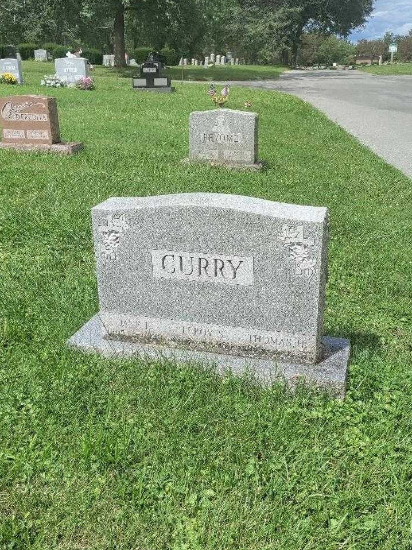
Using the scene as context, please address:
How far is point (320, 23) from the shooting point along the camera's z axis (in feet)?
172

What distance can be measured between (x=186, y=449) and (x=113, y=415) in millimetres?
478

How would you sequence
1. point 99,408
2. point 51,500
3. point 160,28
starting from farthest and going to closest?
1. point 160,28
2. point 99,408
3. point 51,500

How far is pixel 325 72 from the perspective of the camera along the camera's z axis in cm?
4819

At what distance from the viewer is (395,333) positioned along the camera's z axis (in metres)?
3.87

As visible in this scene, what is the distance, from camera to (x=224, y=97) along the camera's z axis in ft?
42.0

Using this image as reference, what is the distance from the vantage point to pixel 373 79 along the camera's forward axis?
116 feet

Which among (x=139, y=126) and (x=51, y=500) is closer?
(x=51, y=500)

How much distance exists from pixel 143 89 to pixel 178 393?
1993 centimetres

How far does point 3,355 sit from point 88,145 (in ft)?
23.8

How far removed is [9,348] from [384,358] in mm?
2510

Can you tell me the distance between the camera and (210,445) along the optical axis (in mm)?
2669

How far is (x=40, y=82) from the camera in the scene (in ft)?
69.1

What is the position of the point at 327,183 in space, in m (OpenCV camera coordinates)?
(1.87, -1.41, 7.93)

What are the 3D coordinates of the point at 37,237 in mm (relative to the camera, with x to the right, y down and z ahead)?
(-1714, -381, 5215)

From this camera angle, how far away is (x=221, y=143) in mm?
8816

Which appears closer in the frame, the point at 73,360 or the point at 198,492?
the point at 198,492

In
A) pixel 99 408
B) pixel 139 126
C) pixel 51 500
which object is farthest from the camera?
pixel 139 126

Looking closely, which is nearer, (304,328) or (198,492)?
(198,492)

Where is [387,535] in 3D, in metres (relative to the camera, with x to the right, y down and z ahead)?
(0.78, 1.12, 2.22)

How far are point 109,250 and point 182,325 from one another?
662 millimetres

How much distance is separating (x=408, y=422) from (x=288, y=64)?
2551 inches

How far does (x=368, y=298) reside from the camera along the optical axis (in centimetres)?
438
